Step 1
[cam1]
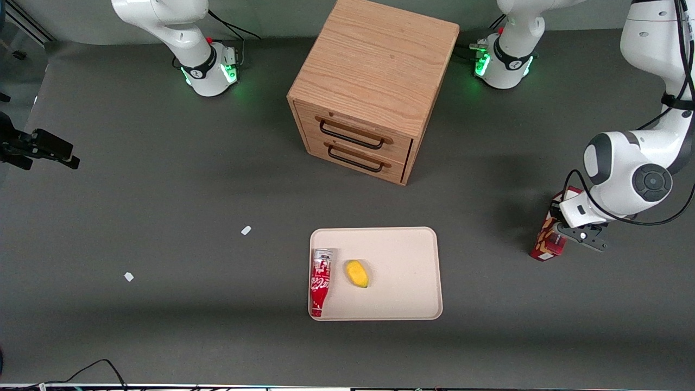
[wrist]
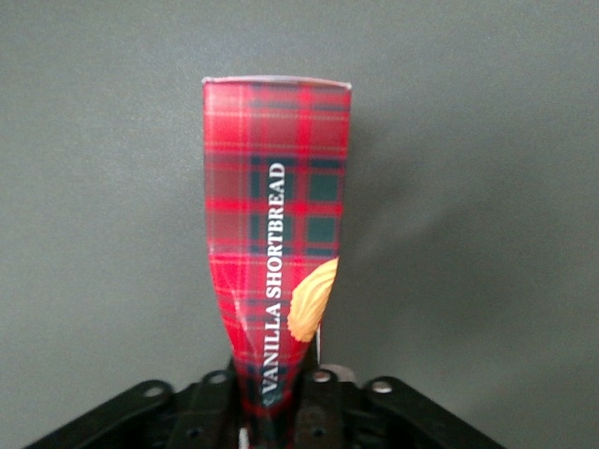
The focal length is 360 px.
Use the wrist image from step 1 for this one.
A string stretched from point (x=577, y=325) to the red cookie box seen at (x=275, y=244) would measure 21.7cm.
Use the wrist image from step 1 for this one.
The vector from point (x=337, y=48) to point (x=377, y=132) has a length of 4.8cm.
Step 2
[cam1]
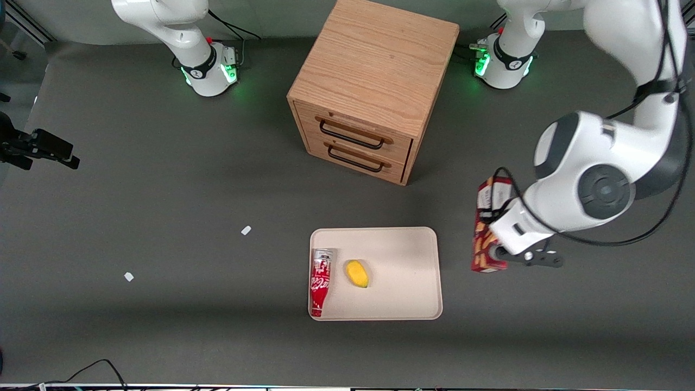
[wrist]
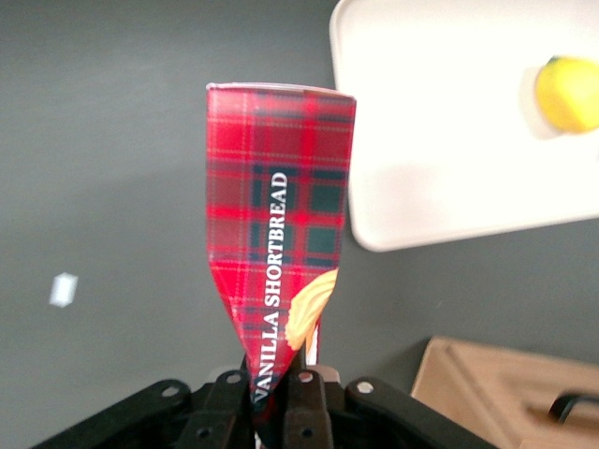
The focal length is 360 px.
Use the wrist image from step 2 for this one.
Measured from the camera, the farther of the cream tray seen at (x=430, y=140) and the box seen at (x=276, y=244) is the cream tray.
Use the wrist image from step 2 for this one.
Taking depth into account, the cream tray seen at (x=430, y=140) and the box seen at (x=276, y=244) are 33.2cm apart.
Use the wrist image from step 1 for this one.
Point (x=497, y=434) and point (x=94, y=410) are 24.5cm apart.
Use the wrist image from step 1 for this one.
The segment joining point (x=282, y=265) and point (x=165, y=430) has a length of 5.8cm.
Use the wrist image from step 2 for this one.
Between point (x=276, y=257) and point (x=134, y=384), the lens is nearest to point (x=276, y=257).
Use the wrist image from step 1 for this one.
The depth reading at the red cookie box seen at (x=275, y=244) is 10.3cm.
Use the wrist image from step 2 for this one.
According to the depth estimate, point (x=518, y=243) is 43.5cm from the camera.
